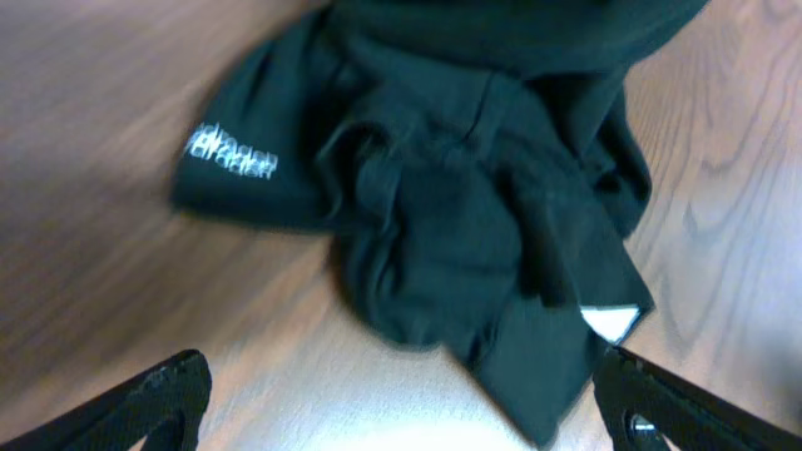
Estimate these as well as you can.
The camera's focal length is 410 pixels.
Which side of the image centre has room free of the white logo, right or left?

right

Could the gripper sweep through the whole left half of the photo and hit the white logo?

yes

